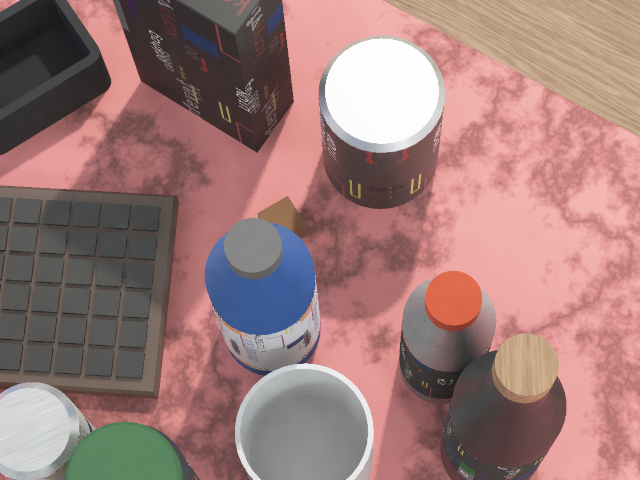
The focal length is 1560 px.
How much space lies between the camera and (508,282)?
0.981 m

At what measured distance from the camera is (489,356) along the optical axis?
2.664ft

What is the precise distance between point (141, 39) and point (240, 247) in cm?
20.0

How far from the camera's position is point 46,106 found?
99.5 cm

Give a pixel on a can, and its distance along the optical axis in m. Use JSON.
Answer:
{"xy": [381, 120], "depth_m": 0.898}

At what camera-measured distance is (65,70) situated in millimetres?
983

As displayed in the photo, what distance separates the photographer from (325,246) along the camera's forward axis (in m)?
0.991

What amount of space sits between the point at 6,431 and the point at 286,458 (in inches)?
7.59

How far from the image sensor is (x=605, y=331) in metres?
0.969

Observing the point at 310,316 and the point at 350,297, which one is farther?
the point at 350,297

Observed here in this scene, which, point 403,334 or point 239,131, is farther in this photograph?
point 239,131

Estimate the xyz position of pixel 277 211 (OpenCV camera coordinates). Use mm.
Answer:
(-27, -18, 976)

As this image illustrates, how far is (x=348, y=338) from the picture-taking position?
3.192 feet

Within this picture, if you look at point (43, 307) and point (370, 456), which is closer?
point (370, 456)

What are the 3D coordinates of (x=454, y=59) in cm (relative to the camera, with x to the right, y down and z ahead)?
(8.9, -11.9, 102.8)

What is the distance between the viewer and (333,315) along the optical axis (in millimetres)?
978

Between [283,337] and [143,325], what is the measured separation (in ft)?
0.391

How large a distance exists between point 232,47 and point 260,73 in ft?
0.204
